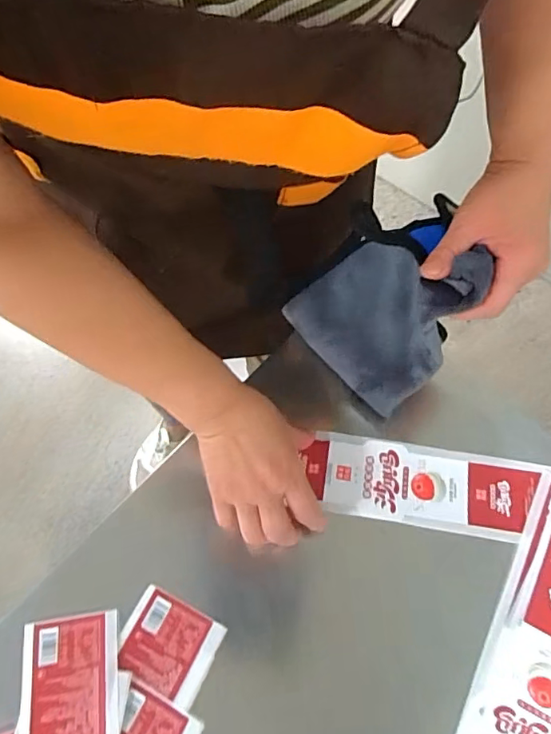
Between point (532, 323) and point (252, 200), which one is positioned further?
point (532, 323)

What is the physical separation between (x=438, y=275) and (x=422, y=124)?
12.1 cm

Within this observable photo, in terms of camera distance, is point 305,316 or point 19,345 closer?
point 305,316

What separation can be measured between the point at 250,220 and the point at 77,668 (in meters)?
0.38

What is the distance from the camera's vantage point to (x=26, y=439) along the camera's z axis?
3.511 ft

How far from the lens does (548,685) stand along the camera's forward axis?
1.311 ft

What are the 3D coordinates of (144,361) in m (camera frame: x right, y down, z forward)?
(-0.091, -0.004, 0.365)

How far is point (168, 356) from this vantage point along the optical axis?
0.38m

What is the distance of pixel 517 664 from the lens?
0.41 m

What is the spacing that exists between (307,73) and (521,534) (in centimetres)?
39.9

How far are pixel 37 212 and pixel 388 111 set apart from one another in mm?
204

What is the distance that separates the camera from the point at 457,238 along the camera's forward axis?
0.36 meters

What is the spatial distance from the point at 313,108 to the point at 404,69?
45mm

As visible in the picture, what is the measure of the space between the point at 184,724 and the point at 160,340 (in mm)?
286

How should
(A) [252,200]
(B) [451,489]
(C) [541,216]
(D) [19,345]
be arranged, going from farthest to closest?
(D) [19,345]
(B) [451,489]
(A) [252,200]
(C) [541,216]

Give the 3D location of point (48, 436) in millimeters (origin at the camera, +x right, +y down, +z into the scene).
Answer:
(-468, 144, 1077)

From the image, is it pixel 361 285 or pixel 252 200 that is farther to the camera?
pixel 361 285

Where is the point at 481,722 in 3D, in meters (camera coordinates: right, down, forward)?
(0.154, 0.265, 0.390)

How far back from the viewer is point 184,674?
0.40 meters

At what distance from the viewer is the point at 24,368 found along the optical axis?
3.705 ft

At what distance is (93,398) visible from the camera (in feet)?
3.63

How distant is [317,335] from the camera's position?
50.3 cm

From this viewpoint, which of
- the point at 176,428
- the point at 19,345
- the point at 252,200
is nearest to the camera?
the point at 252,200
